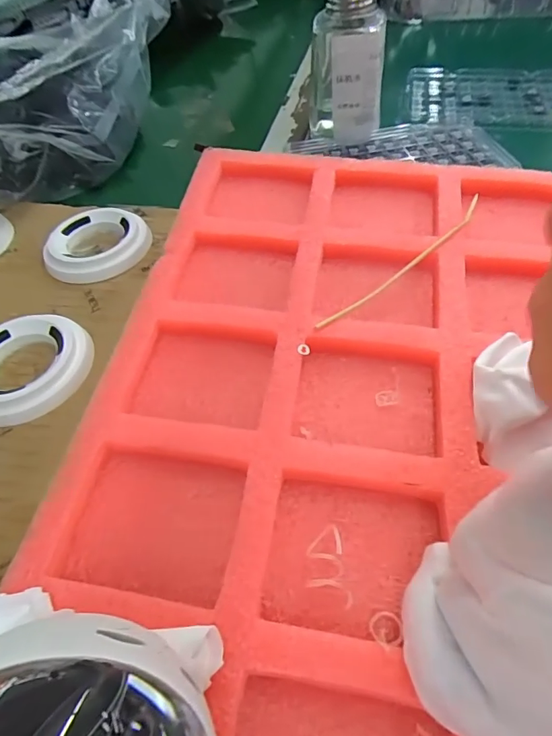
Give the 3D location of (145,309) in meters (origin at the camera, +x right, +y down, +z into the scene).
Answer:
(-0.067, -0.030, 0.225)

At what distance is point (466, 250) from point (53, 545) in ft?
0.810

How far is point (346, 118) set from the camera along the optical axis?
1.216ft

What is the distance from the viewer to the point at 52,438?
216mm

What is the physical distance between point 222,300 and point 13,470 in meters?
0.131

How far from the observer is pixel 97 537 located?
0.174m

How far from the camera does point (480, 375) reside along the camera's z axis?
19.1 cm

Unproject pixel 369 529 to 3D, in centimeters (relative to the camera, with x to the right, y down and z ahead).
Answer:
(3.7, 6.4, 17.4)

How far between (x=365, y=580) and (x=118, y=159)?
0.372 metres

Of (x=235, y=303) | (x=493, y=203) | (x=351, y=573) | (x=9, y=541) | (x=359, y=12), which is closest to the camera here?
(x=351, y=573)

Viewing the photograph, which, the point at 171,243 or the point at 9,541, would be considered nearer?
the point at 9,541

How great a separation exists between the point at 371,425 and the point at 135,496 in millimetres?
107

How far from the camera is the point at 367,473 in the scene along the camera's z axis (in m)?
0.177

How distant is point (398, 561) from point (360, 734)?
0.179 feet

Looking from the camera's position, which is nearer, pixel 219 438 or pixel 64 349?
pixel 219 438

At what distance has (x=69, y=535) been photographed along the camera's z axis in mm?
171

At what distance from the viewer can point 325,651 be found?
14.2cm

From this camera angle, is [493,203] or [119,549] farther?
[493,203]

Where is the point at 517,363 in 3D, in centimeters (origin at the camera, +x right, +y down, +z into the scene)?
(10.8, -0.2, 19.7)

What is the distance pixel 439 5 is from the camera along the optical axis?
1.879 ft

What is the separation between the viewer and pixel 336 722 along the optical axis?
0.456 feet

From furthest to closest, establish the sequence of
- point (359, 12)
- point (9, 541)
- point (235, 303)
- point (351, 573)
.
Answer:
point (359, 12)
point (235, 303)
point (9, 541)
point (351, 573)
